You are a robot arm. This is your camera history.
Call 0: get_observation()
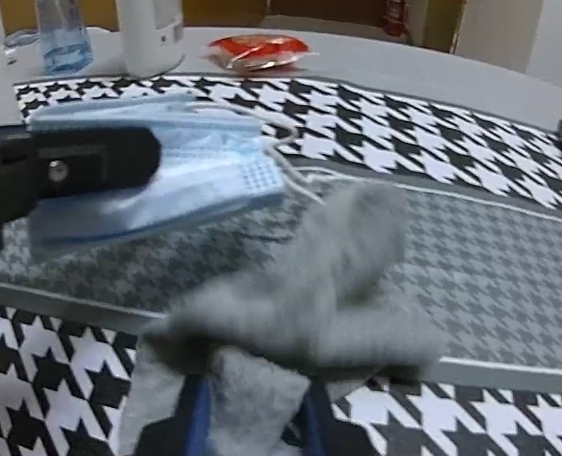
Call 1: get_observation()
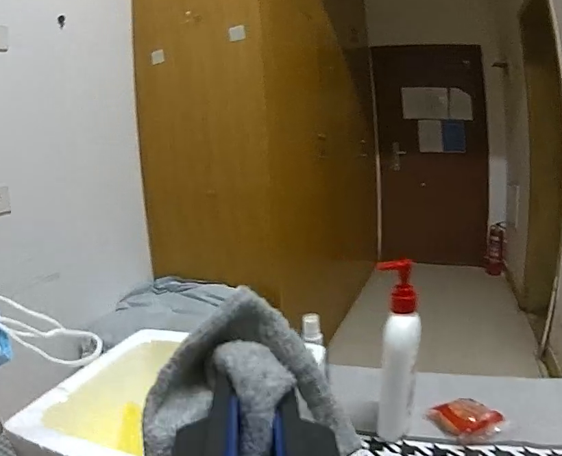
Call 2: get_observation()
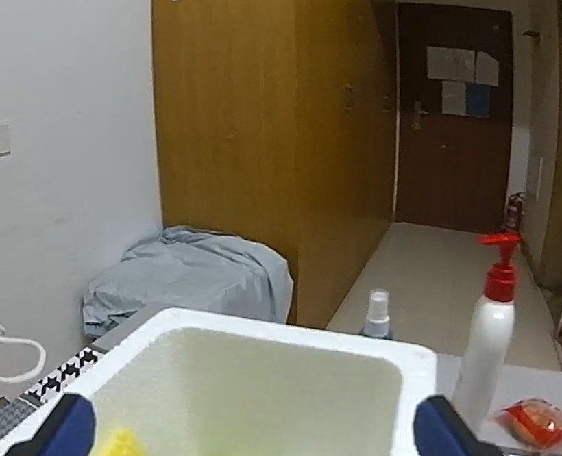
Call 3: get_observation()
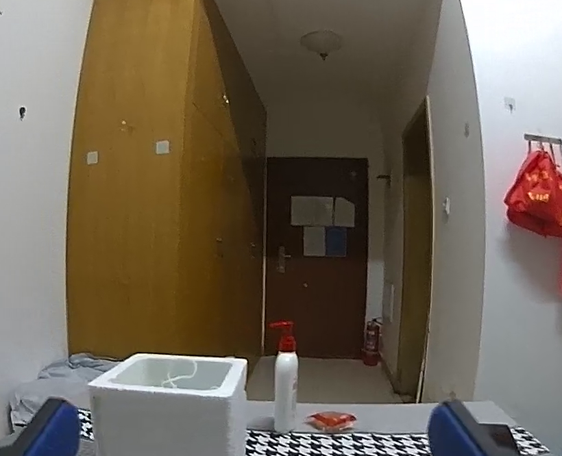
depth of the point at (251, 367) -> 348.7 cm
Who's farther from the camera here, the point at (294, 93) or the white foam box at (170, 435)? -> The point at (294, 93)
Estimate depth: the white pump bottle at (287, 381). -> 68.0 cm
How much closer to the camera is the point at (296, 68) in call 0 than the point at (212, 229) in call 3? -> 194.3 cm
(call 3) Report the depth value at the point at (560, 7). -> 155.6 cm
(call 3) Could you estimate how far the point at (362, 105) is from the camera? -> 413.5 cm
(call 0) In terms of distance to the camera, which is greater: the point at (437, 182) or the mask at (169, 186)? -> The point at (437, 182)
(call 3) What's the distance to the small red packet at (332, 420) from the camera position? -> 68.6 cm
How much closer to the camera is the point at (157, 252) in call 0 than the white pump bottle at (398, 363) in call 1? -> 22.1 cm
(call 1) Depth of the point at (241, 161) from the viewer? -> 153.1 cm
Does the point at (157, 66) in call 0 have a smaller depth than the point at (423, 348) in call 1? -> Yes
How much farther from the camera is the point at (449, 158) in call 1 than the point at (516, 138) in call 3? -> 202.6 cm
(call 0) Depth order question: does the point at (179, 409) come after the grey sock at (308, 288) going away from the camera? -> No
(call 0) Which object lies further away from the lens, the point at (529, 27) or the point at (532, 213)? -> The point at (529, 27)
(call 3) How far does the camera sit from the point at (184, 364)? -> 57.6 cm
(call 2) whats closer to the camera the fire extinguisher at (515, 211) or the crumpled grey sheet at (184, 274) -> The crumpled grey sheet
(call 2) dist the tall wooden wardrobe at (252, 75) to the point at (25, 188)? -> 81.7 cm
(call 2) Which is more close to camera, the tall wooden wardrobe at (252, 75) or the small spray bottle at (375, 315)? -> The small spray bottle
